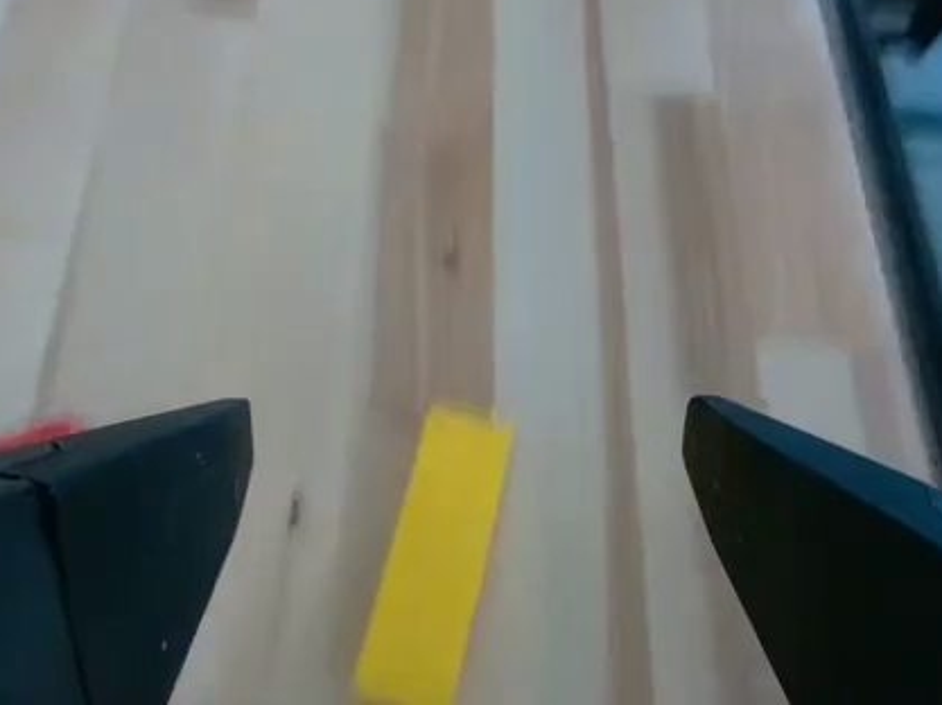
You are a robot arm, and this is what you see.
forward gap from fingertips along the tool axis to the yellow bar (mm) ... 57
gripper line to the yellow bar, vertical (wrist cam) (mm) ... 68 down
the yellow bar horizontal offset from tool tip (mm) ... 1 left
